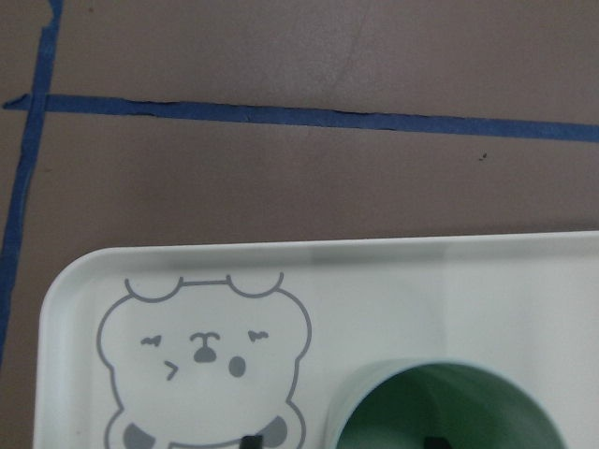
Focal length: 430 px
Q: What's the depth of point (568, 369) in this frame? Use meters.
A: It's about 0.213m away.
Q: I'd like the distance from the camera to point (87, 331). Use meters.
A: 0.206m, roughly.
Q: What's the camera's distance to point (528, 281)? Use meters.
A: Somewhere near 0.220m.
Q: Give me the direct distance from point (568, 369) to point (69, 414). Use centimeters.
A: Straight line: 24.0cm.
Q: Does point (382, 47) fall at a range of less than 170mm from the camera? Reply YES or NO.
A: NO.
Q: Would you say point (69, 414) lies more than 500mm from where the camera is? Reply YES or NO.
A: NO.
